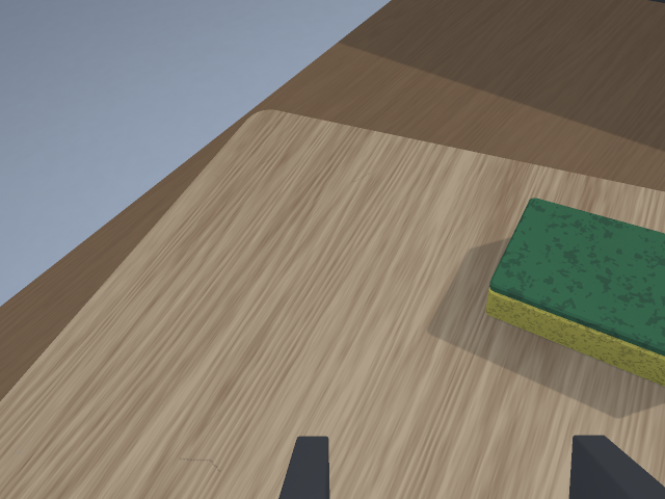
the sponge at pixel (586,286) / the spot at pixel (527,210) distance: 5.0 cm
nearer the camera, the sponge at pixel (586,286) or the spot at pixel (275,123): the sponge at pixel (586,286)
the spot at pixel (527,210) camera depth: 23.4 cm
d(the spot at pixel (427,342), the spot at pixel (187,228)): 18.6 cm
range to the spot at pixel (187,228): 32.1 cm
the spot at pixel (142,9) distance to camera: 236.3 cm
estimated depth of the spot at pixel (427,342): 23.8 cm
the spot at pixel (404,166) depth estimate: 31.4 cm
